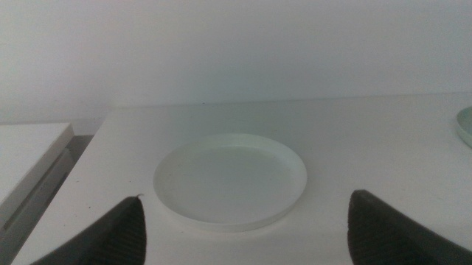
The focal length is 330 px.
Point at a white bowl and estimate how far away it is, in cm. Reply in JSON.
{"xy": [231, 180], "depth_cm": 42.5}
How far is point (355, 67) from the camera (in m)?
0.62
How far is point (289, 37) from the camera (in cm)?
59.1
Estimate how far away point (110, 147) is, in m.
0.51
